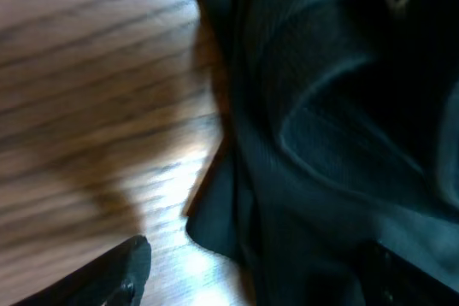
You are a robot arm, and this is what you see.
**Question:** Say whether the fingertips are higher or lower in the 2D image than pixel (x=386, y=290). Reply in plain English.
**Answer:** The fingertips are higher in the 2D image.

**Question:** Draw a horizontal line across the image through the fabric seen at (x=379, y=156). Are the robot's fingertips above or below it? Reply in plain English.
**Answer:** The robot's fingertips appear below the fabric seen at (x=379, y=156) in the image.

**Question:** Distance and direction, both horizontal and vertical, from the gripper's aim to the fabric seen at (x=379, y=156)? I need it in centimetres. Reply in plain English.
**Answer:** Correction is 4.1 centimetres right and 3.1 centimetres up.

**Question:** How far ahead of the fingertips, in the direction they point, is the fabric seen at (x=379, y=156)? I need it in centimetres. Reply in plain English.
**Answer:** 1.0 centimetres more.

